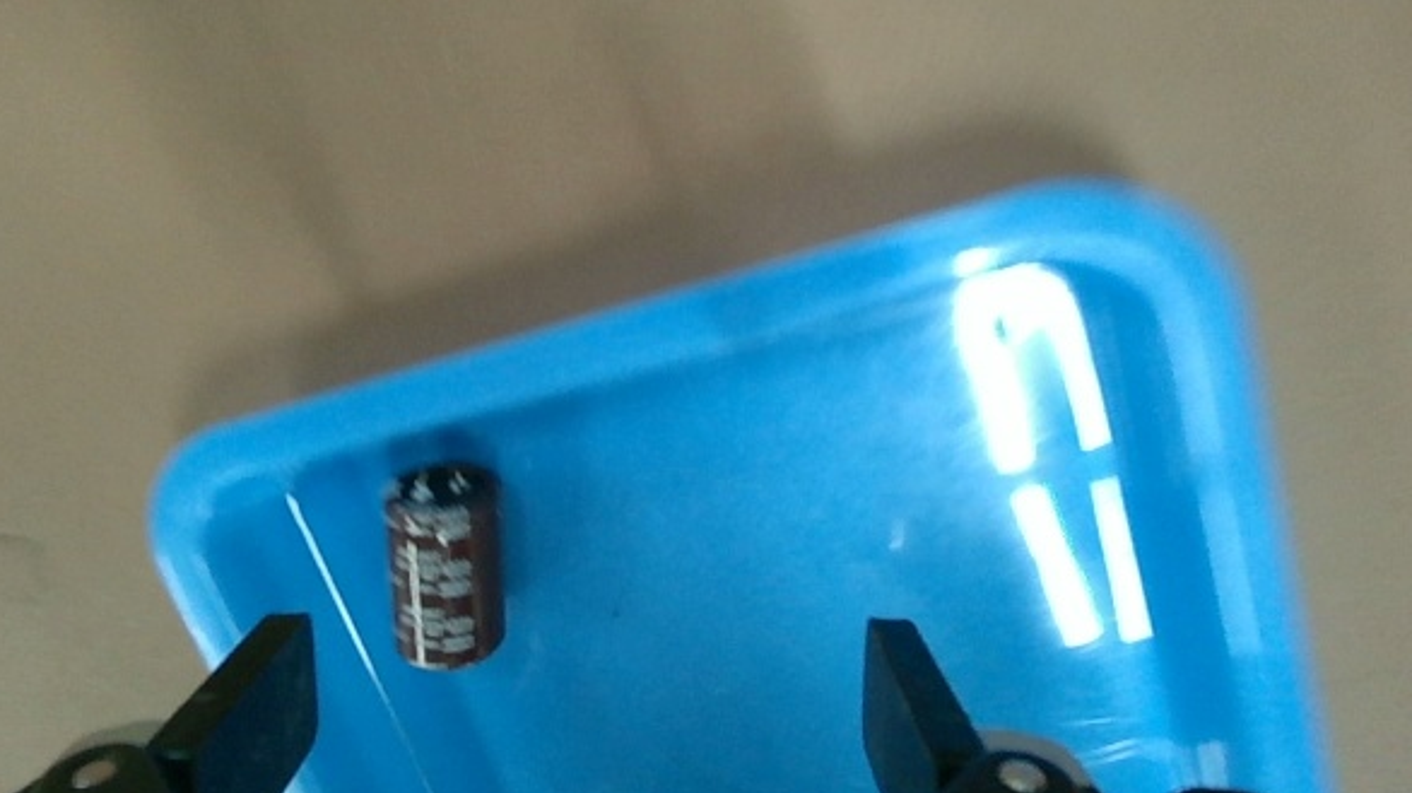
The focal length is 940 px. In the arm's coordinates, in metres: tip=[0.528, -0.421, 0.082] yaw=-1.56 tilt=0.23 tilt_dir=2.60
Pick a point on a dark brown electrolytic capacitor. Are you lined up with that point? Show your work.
Dark brown electrolytic capacitor: at (439, 509)
Spot straight below the gripper: (646, 467)
Error right in the picture ≈ -0.047 m
Error up in the picture ≈ 0.000 m
Picture right, in the arm's axes = (cos(yaw), sin(yaw)) = (cos(-1.56), sin(-1.56)) = (0.011, -1.000)
Picture up, in the arm's axes = (-sin(yaw), cos(yaw)) = (1.000, 0.011)
Move = error right * picture right + error up * picture up = -0.047 * (0.011, -1.000) + 0.000 * (1.000, 0.011) = (-0.001, 0.047) m
Goal = tip + move = (0.528, -0.421) + (-0.001, 0.047) = (0.527, -0.374) m
Length of the move = sqrt((-0.001)^2 + 0.047^2) = 0.047 m
Lined up (within 0.02 m)? 0.047 >= 0.02, so no
